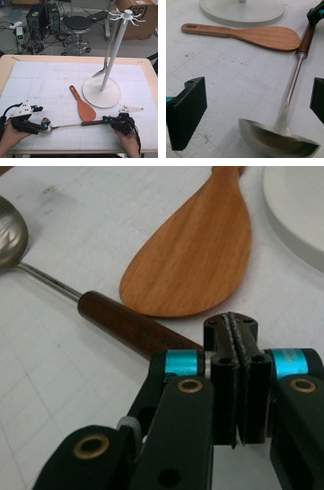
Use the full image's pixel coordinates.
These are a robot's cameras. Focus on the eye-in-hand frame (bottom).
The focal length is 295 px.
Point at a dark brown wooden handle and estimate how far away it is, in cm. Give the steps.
Pixel: (133, 327)
Edge pixels: (128, 345), (144, 317)
Span in pixels = sqrt((144 - 128)^2 + (345 - 317)^2) = 32 px
Real span: about 1.5 cm
Distance = focal length * real span / span in pixels = 295 * 1.5 / 32 = 13.8 cm
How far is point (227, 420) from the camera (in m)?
0.08
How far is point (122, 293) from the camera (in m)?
0.17
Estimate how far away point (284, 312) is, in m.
0.13
